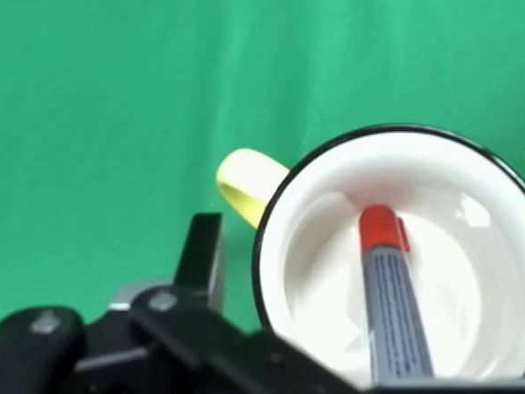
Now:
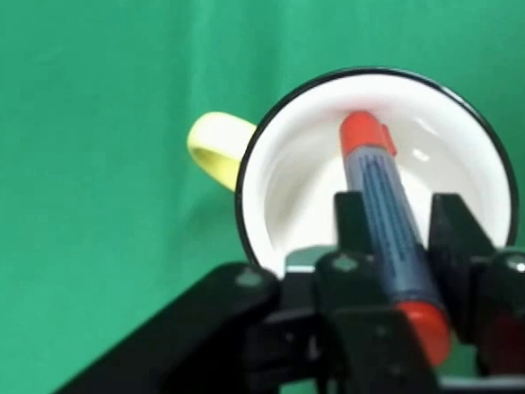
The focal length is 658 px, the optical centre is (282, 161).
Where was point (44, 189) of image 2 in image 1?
[57, 215]
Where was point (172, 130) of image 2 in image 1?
[193, 162]
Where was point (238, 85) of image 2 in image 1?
[264, 121]
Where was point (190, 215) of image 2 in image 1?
hidden
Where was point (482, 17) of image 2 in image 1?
out of view
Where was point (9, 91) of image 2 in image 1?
[32, 113]
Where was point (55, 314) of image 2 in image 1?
hidden
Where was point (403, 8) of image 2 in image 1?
[442, 53]
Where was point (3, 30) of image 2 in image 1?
[32, 50]
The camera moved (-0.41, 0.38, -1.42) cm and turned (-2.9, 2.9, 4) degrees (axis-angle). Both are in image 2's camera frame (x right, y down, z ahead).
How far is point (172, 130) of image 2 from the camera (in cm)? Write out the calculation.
In image 1: (193, 162)
Lens distortion: small
Without the rotation = (193, 162) rotated by (2.9, -2.9, -4) degrees = (158, 136)
Disparity in x = 158 - 172 = -14 px
Pixels from centre = 158 - 282 = -124 px
Depth = (focal length · move right - pixels from centre · move ahead) / disparity = (658 · (-0.41) - (-124) · (-1.42)) / (-14) = (-269.78 - 176.08) / (-14) = -445.86 / (-14) = 31.8 cm
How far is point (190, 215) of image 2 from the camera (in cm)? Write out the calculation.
In image 1: hidden, so can't triangulate
Estimated depth ≈ 31.3 cm
